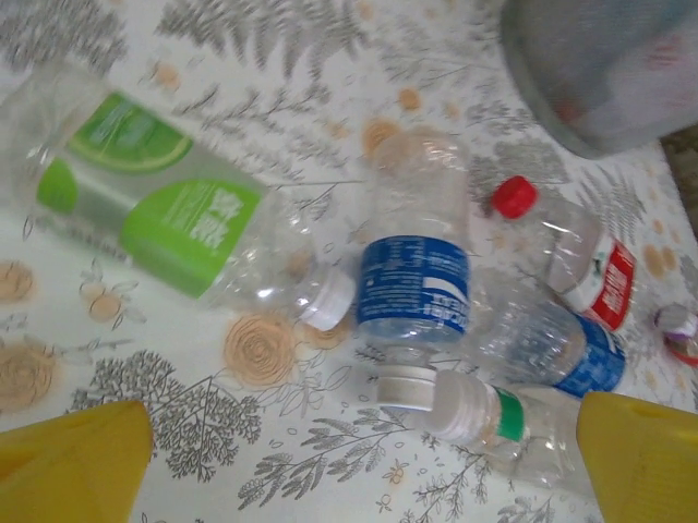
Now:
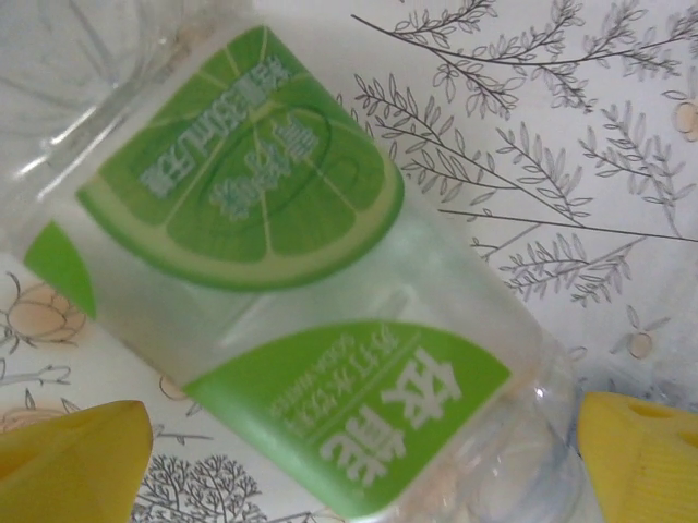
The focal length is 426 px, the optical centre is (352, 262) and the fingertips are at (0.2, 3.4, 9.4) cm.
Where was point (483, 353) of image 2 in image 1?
[247, 189]
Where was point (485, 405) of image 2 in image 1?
[256, 208]
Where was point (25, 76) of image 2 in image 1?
out of view
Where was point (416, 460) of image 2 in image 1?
[234, 233]
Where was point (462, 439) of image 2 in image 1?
[252, 221]
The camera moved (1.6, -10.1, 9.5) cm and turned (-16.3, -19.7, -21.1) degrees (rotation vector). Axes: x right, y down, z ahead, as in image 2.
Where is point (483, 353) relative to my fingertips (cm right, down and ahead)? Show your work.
In image 1: (247, 189)
Lens distortion: small
Without the rotation = (247, 189) rotated by (16.3, 19.7, 21.1) degrees = (450, 48)
Disparity in y = 48 − 353 = -305 px
Pixels from centre = 48 − 262 = -214 px
Depth = (focal length × move down − pixels from centre × move ahead) / disparity = (426 × (-10.1) − (-214) × 9.5) / (-305) = (-4302.6 − (-2033)) / (-305) = -2269.6 / (-305) = 7.4 cm
Right of the camera = (x − centre x) × depth / focal length = (483 − 352) × 7.4 / 426 = 2.3 cm
Down from the camera = (y − centre y) × depth / focal length = (353 − 262) × 7.4 / 426 = 1.6 cm
Offset = (right, down, depth) − fingertips = (2.3, 1.6, 7.4) − (0.2, 3.4, 9.4) = (2.1, -1.8, -2.0) cm
Between the fingers? no
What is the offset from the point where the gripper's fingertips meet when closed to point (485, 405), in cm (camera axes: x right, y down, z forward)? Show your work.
In image 1: (256, 208)
Lens distortion: small
Without the rotation = (256, 208) rotated by (16.3, 19.7, 21.1) degrees = (452, 73)
Disparity in y = 73 − 405 = -332 px
Pixels from centre = 73 − 262 = -189 px
Depth = (focal length × move down − pixels from centre × move ahead) / disparity = (426 × (-10.1) − (-189) × 9.5) / (-332) = (-4302.6 − (-1795.5)) / (-332) = -2507.1 / (-332) = 7.6 cm
Right of the camera = (x − centre x) × depth / focal length = (485 − 352) × 7.6 / 426 = 2.4 cm
Down from the camera = (y − centre y) × depth / focal length = (405 − 262) × 7.6 / 426 = 2.6 cm
Offset = (right, down, depth) − fingertips = (2.4, 2.6, 7.6) − (0.2, 3.4, 9.4) = (2.2, -0.8, -1.8) cm
Between the fingers? maybe
